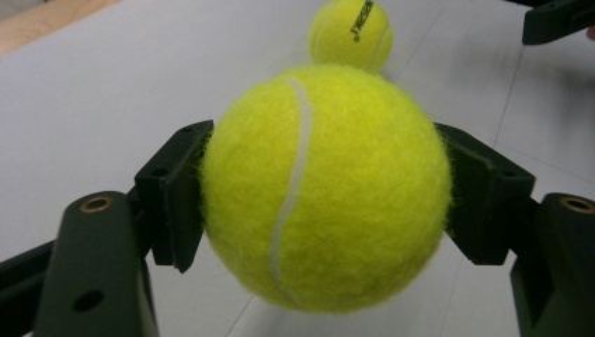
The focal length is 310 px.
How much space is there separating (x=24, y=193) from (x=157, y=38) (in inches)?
6.95

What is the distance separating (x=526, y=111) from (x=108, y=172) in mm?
330

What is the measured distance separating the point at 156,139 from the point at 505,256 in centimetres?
21.1

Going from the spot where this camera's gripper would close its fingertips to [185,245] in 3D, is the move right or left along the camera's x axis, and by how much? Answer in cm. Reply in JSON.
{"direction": "left", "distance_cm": 3.5}

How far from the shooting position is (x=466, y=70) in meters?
0.289

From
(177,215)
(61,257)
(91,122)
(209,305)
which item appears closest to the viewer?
(61,257)

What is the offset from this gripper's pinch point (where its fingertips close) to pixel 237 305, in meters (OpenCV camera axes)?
(-0.035, 0.075, 0.049)

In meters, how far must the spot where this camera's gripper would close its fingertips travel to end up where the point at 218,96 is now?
0.164

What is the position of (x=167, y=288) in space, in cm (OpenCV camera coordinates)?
(-6.8, 6.3, 15.8)

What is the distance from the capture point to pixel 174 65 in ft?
0.875

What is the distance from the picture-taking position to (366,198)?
6.8cm

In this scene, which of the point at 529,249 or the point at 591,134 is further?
the point at 591,134

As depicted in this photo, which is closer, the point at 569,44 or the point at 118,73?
the point at 118,73

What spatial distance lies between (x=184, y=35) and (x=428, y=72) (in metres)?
0.236

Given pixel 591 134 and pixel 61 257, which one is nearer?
pixel 61 257

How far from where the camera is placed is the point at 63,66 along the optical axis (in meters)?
0.256

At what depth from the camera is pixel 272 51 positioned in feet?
0.946

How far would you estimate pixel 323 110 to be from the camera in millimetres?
72

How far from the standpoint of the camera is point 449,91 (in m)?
0.269

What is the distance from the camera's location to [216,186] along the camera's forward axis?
0.080 meters

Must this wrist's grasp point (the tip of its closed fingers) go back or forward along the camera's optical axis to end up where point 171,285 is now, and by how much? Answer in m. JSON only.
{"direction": "forward", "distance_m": 0.052}

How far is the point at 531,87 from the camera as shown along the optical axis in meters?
0.279

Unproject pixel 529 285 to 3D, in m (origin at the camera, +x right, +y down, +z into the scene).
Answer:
(0.054, 0.027, 0.070)

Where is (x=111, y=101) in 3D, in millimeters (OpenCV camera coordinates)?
(-144, -52, 235)

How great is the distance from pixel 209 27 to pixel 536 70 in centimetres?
32.5

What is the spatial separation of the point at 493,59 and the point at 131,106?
33.6cm

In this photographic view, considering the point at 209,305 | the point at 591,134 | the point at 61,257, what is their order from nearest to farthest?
the point at 61,257, the point at 209,305, the point at 591,134
